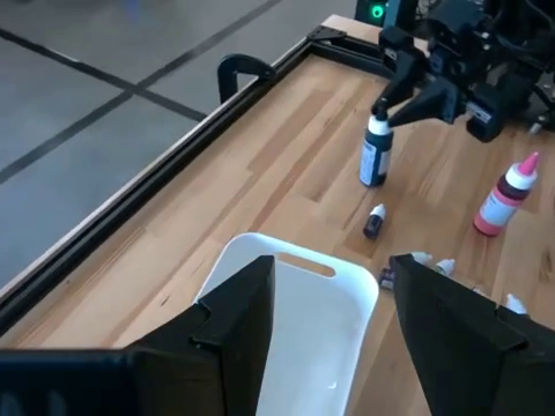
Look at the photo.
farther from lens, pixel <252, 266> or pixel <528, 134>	Pixel <528, 134>
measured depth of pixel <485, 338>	6.1 cm
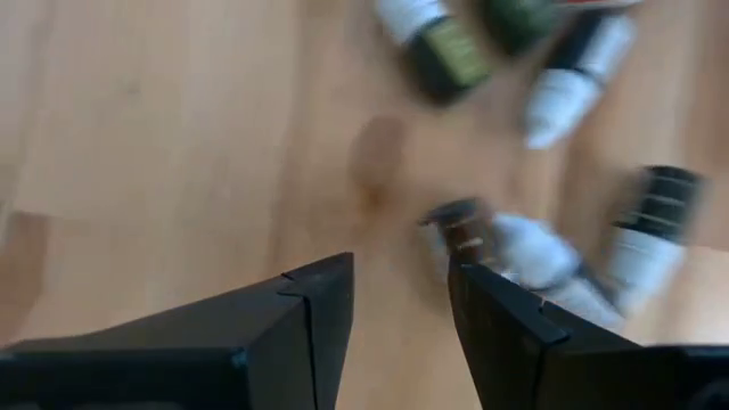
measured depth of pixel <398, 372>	13.0 cm
